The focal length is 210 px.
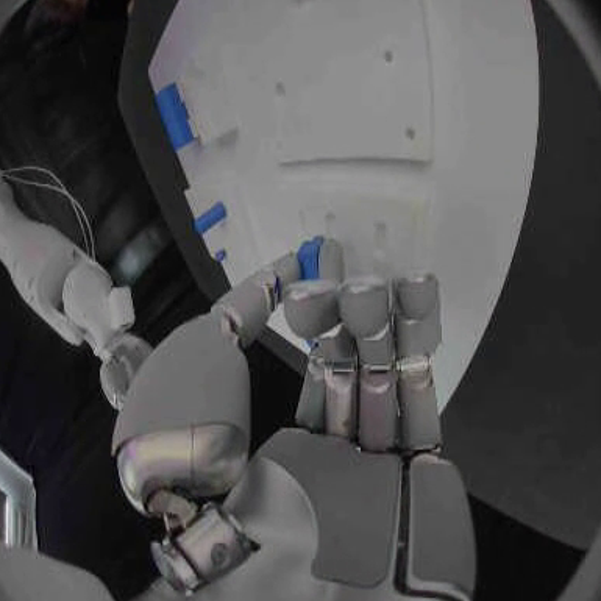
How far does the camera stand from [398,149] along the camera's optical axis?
0.302 feet

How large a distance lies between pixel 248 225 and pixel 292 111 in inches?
5.12

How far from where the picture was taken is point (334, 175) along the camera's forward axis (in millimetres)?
133

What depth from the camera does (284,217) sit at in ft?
0.608

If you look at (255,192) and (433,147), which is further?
(255,192)

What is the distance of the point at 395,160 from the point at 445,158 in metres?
0.028

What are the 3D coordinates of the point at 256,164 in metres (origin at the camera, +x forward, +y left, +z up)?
(0.175, 0.039, 0.099)

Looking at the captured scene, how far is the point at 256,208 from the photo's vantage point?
210mm

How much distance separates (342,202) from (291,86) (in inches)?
2.72

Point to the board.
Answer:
[366,77]

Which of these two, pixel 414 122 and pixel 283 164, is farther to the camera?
pixel 283 164

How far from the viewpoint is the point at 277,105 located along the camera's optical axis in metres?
0.121

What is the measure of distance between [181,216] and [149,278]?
0.923 meters

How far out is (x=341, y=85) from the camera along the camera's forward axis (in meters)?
0.090

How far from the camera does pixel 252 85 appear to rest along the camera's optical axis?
12.5cm

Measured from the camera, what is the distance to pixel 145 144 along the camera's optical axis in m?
0.349

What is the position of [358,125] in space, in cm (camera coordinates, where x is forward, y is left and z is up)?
(9.8, -3.2, 7.6)
